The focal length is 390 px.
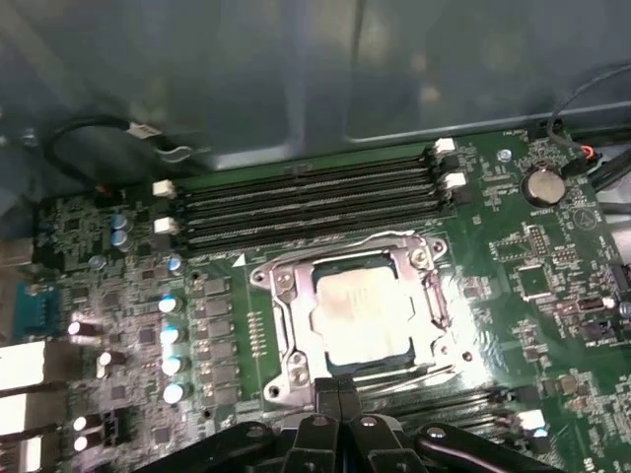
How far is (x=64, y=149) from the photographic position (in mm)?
173

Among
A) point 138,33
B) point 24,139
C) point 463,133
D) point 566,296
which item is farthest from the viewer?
point 463,133

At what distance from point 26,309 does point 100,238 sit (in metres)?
0.05

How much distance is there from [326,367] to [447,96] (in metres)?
0.14

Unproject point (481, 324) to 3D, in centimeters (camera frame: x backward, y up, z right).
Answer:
(-19.4, -4.2, 8.4)

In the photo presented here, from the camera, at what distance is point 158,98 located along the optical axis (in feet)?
0.53

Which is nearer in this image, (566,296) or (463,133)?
(566,296)

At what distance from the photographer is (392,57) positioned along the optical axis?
158 mm

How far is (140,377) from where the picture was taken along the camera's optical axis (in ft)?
0.61

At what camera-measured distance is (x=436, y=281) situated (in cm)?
19.4

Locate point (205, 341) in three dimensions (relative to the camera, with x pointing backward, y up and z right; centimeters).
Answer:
(-18.9, -4.9, -5.2)

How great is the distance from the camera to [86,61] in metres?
0.14

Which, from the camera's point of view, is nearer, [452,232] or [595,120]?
[452,232]

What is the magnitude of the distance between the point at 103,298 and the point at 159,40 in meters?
0.13

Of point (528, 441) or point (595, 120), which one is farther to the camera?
point (595, 120)

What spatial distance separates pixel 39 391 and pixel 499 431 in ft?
0.67

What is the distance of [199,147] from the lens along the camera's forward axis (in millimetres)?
199

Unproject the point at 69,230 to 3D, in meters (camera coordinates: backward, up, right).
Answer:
(-0.206, 0.006, -0.130)

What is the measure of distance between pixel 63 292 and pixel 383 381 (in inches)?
6.48

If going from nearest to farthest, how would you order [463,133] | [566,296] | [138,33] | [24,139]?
1. [138,33]
2. [24,139]
3. [566,296]
4. [463,133]

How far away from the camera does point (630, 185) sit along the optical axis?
0.771 feet

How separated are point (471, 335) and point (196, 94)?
0.554ft

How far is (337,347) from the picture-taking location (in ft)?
0.60
